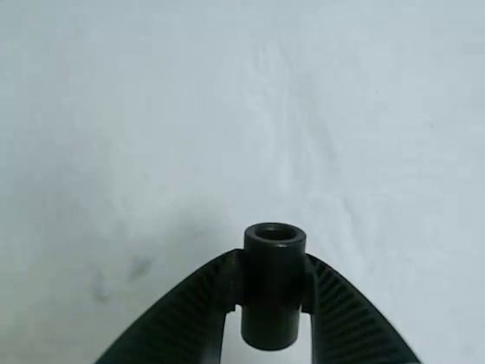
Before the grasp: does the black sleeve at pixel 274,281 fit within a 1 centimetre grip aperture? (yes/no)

No.

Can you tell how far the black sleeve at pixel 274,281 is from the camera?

4.9 inches.

